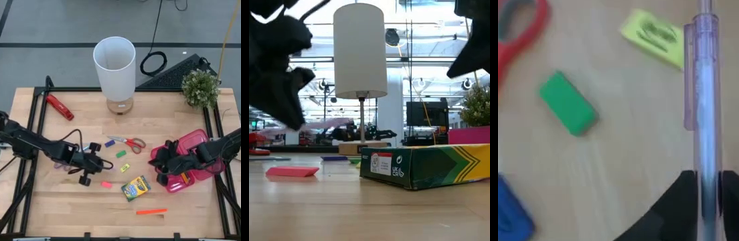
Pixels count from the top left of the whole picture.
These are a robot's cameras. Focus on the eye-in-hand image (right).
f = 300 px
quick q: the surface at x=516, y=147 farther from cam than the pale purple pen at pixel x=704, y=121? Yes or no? Yes.
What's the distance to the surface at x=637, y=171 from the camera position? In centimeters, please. 16.9
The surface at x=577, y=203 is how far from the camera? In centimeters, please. 17.9
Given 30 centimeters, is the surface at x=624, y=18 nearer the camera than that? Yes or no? Yes.
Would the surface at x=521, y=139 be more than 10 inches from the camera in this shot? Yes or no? No.
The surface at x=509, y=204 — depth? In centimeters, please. 19.2
